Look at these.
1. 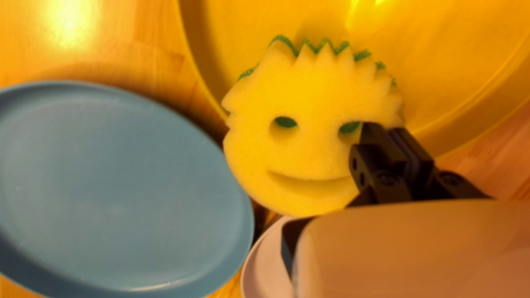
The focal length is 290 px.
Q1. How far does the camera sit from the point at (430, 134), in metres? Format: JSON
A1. {"value_m": 0.230}

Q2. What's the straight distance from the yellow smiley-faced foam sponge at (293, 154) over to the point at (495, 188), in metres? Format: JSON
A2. {"value_m": 0.236}

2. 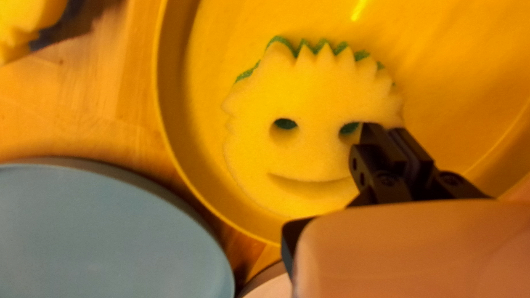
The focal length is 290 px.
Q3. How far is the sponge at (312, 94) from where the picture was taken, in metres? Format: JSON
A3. {"value_m": 0.143}

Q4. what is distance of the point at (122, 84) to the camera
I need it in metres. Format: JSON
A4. {"value_m": 0.178}

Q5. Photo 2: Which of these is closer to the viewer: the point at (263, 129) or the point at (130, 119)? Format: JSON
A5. {"value": "point at (263, 129)"}

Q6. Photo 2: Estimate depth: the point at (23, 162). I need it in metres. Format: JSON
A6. {"value_m": 0.180}

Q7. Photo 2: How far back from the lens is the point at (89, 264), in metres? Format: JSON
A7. {"value_m": 0.259}

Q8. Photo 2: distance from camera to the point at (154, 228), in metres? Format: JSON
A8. {"value_m": 0.238}

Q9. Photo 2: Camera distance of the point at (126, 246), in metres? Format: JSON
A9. {"value_m": 0.249}

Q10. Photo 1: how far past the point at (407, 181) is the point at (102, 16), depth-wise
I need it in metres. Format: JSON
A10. {"value_m": 0.071}

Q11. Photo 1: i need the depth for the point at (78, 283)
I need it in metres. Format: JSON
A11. {"value_m": 0.302}

